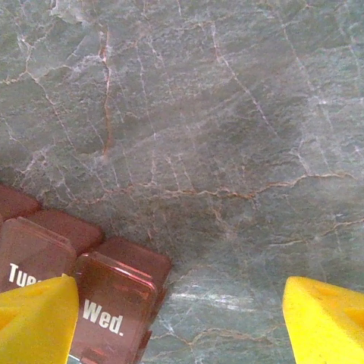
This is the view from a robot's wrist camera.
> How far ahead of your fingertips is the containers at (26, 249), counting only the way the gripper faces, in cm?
0.8
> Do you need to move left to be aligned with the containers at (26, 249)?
yep
